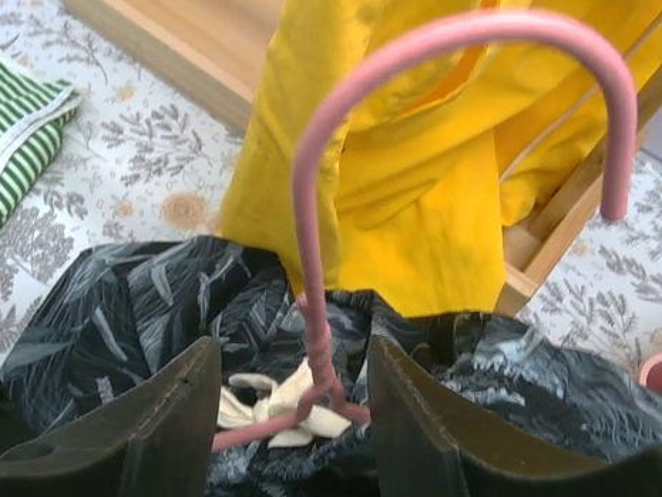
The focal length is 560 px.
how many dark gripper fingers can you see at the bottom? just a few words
two gripper fingers
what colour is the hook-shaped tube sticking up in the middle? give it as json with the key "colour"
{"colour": "pink"}
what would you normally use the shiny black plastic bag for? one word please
trash
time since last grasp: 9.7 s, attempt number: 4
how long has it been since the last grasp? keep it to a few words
9.7 seconds
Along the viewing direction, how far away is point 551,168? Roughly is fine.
482 millimetres.
